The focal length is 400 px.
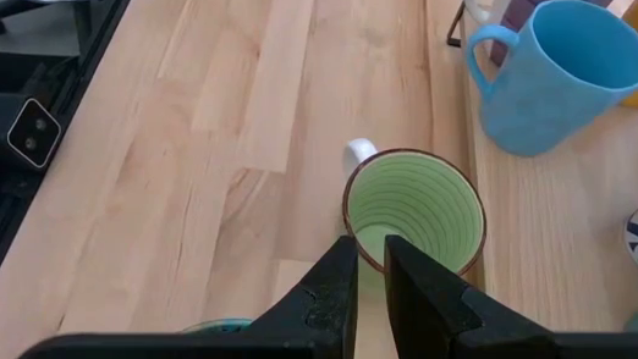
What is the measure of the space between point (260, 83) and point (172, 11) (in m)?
0.138

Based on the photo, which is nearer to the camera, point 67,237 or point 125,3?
point 67,237

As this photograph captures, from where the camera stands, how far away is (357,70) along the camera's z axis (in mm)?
425

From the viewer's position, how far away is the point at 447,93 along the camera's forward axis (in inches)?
16.60

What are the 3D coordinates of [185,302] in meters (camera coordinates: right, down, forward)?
(-0.099, 0.092, 0.298)

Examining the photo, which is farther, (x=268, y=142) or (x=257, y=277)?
(x=268, y=142)

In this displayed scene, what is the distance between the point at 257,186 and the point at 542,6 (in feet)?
0.862

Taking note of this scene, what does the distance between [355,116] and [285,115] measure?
0.069m

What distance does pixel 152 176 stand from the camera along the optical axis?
1.129 ft

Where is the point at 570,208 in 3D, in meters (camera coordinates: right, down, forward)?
(0.208, 0.024, 0.315)

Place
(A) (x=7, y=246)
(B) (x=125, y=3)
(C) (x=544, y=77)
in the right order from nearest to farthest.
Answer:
1. (C) (x=544, y=77)
2. (A) (x=7, y=246)
3. (B) (x=125, y=3)

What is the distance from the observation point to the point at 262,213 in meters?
0.338

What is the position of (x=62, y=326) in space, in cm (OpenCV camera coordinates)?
(-17.9, 10.3, 28.3)

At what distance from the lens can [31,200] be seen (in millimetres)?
323

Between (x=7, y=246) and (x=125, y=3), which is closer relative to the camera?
(x=7, y=246)

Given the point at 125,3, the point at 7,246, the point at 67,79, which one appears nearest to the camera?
the point at 7,246

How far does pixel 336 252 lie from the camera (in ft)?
0.306

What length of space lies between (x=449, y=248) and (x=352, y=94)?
0.207 metres

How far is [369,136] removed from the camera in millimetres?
386

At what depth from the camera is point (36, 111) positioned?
0.319 meters

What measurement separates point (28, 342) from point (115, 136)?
172 millimetres

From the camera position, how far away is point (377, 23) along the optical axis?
1.519 ft

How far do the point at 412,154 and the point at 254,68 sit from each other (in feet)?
0.737
